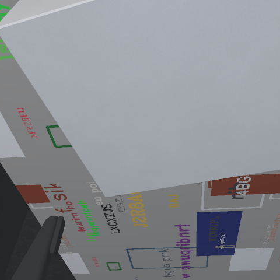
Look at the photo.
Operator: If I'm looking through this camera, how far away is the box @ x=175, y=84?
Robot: around 16.1 centimetres
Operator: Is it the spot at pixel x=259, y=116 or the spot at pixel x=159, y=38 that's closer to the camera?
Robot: the spot at pixel x=159, y=38
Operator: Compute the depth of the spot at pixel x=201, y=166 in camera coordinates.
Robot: around 20.5 centimetres
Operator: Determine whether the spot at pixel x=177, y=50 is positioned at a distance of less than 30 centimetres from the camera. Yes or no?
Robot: yes
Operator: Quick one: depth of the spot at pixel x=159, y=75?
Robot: around 15.8 centimetres
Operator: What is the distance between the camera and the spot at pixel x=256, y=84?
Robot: around 15.9 centimetres
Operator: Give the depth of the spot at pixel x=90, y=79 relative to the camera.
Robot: around 16.2 centimetres
